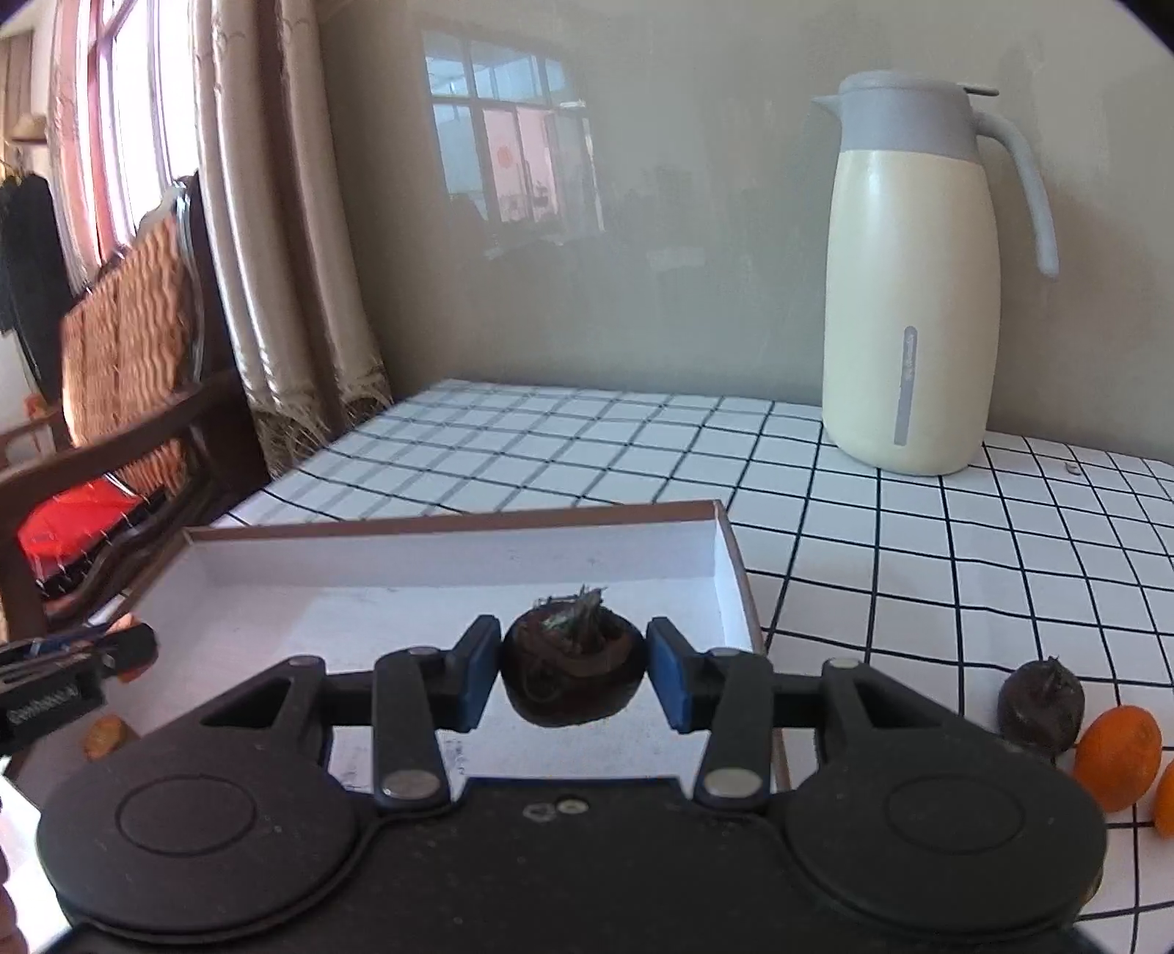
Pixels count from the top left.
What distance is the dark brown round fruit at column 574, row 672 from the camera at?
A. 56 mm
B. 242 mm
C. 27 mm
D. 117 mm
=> D.
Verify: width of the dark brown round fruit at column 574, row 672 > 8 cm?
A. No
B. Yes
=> A.
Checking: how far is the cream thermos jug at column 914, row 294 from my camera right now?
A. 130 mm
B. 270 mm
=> B.
